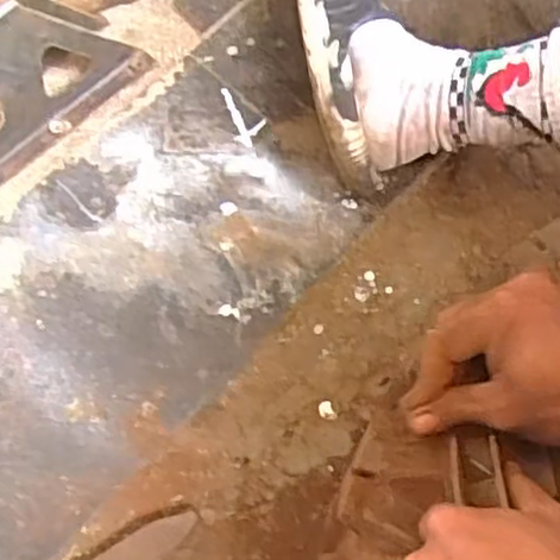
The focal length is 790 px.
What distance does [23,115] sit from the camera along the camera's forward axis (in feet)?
2.681

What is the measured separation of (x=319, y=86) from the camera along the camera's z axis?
72.3 centimetres

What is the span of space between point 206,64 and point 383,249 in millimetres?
273

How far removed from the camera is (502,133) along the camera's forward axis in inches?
26.34

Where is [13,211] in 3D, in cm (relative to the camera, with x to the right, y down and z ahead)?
(-24.6, -6.0, 80.6)

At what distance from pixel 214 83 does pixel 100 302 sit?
0.842 ft

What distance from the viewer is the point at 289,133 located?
31.63 inches

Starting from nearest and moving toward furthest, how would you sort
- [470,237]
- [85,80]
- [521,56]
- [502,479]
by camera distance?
[502,479], [521,56], [470,237], [85,80]

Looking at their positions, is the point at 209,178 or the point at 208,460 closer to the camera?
the point at 208,460

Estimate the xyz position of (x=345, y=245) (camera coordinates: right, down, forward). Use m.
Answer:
(0.062, -0.031, 0.745)

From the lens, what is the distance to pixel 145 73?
85.9 cm

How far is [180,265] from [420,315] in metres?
0.225

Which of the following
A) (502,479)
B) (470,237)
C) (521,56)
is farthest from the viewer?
(470,237)

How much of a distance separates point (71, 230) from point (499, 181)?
1.331ft

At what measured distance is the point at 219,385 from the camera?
2.295 ft

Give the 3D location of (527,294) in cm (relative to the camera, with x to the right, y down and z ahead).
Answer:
(13.4, 0.7, 41.7)

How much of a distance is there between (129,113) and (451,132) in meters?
0.326

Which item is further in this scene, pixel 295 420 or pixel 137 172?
pixel 137 172

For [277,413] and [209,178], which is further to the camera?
[209,178]

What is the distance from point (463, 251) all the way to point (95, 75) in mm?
404

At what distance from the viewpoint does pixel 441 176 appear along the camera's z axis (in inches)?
30.14

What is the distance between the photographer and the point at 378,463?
460 mm

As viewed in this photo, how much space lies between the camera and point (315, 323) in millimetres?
712
